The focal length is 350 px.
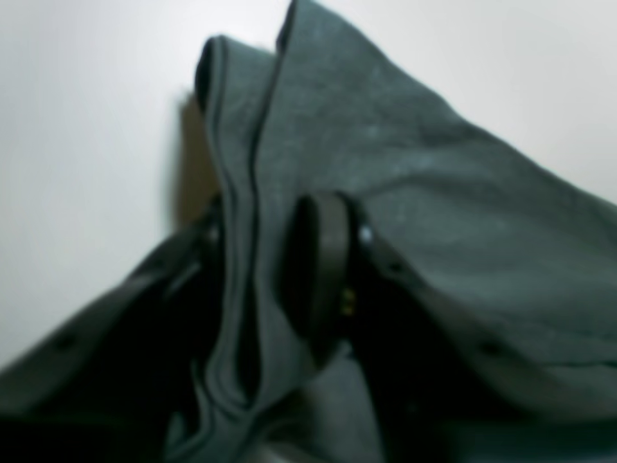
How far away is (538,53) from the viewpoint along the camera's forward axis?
0.183m

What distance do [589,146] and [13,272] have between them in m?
0.262

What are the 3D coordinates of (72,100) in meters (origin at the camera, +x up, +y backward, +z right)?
(0.039, -0.098, -0.070)

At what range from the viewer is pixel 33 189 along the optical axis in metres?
0.094

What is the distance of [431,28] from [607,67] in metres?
0.120

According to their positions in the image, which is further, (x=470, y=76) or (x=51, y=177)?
(x=470, y=76)

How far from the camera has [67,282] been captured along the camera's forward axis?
3.83 inches

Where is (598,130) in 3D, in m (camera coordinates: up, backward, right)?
(0.054, -0.201, 0.154)

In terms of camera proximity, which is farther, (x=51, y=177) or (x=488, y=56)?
(x=488, y=56)

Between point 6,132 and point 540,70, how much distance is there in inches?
8.87

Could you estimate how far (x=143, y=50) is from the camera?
10.5cm

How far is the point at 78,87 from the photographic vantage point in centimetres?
9.9

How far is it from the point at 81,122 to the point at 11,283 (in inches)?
2.01

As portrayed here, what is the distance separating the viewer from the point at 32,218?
0.094 meters

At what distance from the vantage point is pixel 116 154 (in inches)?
4.06

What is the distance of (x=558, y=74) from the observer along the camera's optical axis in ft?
0.617

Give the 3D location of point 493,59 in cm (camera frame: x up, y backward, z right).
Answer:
(8.0, -17.0, 8.5)

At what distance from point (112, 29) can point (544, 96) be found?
0.638ft

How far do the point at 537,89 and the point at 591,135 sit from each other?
4.6 cm

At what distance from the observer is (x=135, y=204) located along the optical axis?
0.346ft

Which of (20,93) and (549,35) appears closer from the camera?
(20,93)
